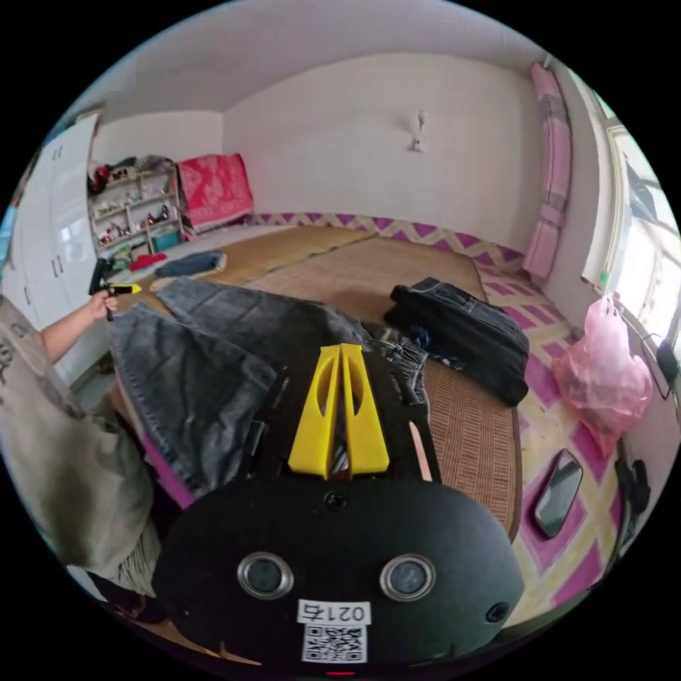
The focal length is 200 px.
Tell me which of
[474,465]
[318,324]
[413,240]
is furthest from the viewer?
[413,240]

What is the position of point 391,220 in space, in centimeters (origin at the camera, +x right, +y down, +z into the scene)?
(71.9, -184.4, 251.4)

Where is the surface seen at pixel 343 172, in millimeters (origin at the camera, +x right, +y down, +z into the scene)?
(36, -2687, 2395)

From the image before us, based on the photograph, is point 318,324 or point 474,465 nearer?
point 474,465

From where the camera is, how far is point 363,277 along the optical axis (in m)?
1.269

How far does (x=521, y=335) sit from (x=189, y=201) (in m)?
4.946

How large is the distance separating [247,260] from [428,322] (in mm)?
1566

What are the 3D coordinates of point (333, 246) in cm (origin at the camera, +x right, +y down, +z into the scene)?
(-7.7, -102.9, 188.8)

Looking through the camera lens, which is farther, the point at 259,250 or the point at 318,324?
the point at 259,250

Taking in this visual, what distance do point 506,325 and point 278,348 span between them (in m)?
0.898

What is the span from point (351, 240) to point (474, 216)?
1.680 metres

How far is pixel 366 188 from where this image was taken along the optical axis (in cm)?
240.6

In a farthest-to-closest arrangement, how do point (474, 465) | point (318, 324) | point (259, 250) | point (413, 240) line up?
1. point (413, 240)
2. point (259, 250)
3. point (318, 324)
4. point (474, 465)

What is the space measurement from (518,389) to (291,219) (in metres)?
4.102

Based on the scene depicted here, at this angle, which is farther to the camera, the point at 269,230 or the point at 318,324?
the point at 269,230

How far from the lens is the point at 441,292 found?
79.0 centimetres

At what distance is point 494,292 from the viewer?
51.71 inches

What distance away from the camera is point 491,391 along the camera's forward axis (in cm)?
58.6

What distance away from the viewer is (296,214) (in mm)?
3212

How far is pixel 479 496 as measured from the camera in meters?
0.339

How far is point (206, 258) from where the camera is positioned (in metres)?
1.318

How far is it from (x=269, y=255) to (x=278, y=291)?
830 millimetres

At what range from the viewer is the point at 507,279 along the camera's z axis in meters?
1.660
